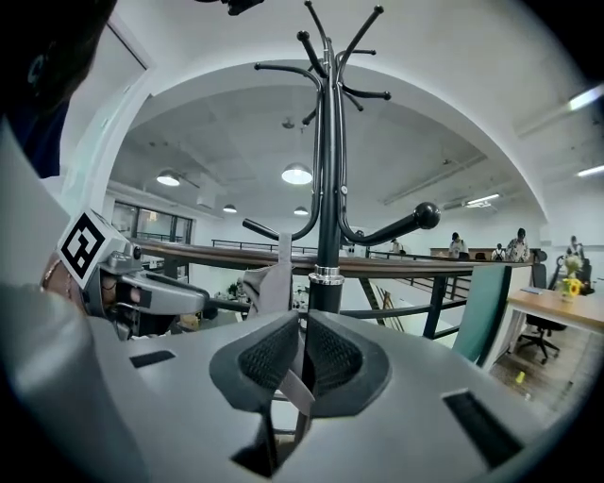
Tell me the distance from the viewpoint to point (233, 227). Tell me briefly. Looks like 5.33 meters.
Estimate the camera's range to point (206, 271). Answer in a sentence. It's roughly 3.84 meters from the lens.
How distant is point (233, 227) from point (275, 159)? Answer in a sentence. They're about 3.37 meters apart.
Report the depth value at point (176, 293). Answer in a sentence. That's 0.12 meters.
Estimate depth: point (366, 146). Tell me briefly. 2.80 meters, roughly.
